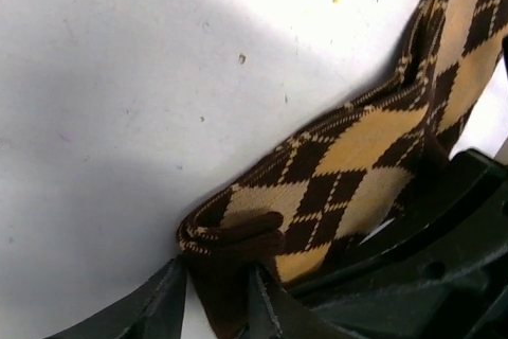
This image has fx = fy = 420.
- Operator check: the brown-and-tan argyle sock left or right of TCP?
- right
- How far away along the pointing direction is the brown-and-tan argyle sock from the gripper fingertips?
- 4.2cm
